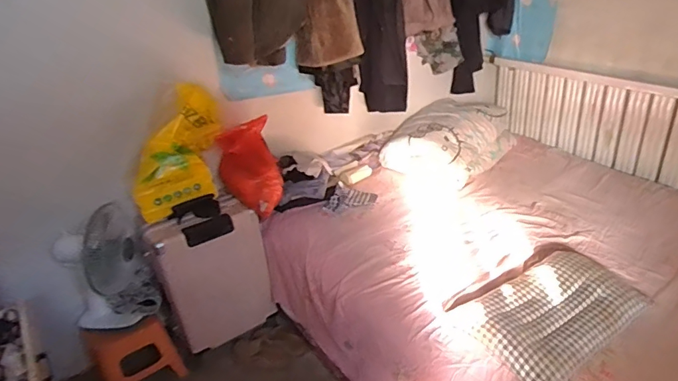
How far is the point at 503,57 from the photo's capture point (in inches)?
90.39

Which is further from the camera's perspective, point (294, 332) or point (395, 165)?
point (395, 165)

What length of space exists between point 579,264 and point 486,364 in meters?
0.506

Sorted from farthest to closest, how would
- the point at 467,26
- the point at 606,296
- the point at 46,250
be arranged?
the point at 467,26 → the point at 46,250 → the point at 606,296

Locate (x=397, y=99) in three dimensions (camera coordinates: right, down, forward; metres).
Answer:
(0.290, -0.430, 2.197)

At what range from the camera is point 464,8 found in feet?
6.890

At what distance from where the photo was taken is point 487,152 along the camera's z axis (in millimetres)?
2096

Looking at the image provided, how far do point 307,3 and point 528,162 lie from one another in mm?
1242

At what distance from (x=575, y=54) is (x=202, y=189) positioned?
1.741 metres

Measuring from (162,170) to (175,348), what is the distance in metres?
0.697

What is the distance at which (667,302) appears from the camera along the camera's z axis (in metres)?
1.247

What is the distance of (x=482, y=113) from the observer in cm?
212.3

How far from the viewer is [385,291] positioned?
1.439m

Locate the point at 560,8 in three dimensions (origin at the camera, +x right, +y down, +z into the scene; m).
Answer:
(1.025, -0.837, 2.054)

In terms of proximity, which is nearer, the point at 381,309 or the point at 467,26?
the point at 381,309

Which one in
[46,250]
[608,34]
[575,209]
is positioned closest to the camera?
[46,250]

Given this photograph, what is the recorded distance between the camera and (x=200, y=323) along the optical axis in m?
1.826

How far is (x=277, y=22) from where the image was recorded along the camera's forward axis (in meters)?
1.715

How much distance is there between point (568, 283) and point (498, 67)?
1.365 m

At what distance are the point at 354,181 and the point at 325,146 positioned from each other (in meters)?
0.227

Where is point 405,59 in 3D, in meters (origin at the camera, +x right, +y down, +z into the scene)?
(0.310, -0.588, 2.083)

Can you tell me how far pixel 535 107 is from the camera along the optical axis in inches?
88.34

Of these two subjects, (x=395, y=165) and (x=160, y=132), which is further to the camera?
(x=395, y=165)
